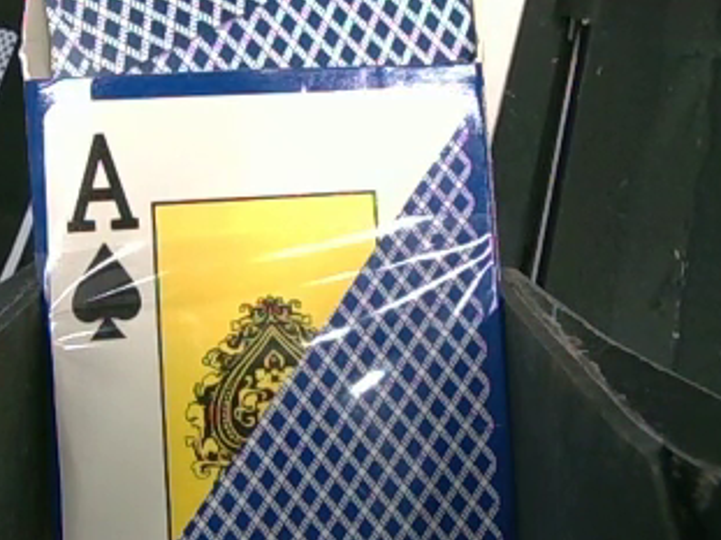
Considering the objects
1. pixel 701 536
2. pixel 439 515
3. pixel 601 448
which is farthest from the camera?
pixel 439 515

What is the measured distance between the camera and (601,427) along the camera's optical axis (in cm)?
8.4

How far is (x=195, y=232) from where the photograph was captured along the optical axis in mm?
124

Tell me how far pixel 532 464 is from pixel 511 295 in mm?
59

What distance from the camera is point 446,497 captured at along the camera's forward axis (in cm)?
10.1

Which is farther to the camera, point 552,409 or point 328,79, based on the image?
point 328,79

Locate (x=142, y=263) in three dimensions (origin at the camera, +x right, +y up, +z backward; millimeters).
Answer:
(-30, 1, -123)

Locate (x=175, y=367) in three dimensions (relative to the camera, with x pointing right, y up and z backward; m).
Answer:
(-0.025, -0.013, -0.123)

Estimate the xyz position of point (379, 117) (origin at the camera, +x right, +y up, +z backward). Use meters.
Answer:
(0.003, 0.022, -0.129)

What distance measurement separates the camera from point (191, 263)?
0.124m

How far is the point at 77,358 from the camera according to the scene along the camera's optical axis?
99 millimetres

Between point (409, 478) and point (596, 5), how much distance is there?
374mm

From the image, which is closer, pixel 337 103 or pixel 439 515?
pixel 439 515

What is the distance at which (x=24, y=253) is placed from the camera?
38.6cm

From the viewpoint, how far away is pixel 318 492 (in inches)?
5.02

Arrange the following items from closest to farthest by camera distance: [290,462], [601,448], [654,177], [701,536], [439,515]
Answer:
[701,536] → [601,448] → [439,515] → [290,462] → [654,177]

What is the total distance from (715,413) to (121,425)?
0.073 m

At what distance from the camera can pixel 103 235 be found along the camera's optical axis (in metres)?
0.122

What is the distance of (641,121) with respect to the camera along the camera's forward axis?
1.438ft

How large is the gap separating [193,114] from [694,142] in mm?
365

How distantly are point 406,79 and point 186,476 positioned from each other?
0.063 metres

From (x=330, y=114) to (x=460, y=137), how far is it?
0.019m

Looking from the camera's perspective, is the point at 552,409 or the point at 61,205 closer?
the point at 552,409
